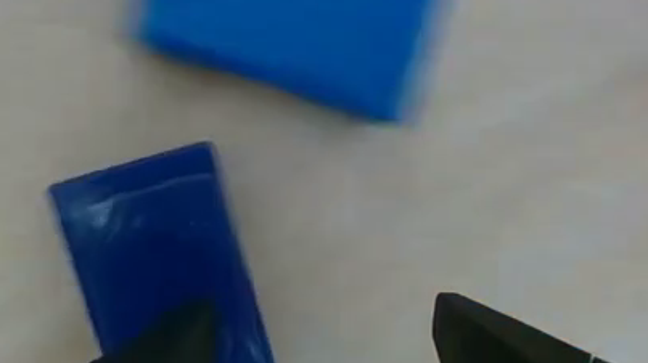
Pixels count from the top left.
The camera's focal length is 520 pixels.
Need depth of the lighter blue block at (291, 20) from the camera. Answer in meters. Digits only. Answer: 0.108
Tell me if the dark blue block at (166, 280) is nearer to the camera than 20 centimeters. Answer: Yes.
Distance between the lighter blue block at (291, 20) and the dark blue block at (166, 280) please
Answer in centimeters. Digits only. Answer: 5.9
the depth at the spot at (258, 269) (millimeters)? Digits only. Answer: 126
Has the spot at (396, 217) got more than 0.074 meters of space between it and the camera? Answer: Yes.
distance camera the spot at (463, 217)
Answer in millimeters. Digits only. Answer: 140
